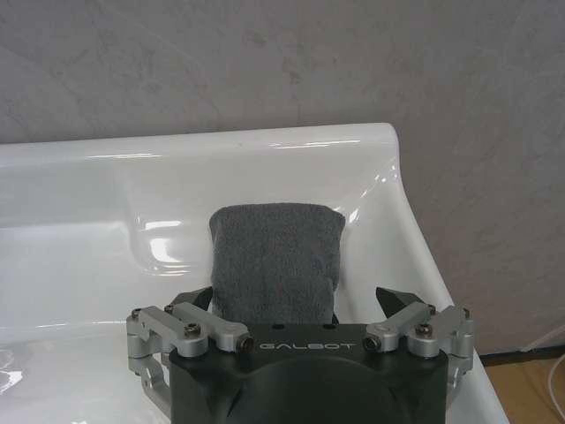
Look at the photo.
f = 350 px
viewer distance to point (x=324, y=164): 28 centimetres.
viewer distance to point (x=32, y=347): 24 centimetres.
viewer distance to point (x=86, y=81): 23 centimetres.
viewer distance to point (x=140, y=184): 27 centimetres.
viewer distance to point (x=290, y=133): 27 centimetres.
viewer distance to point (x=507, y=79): 28 centimetres.
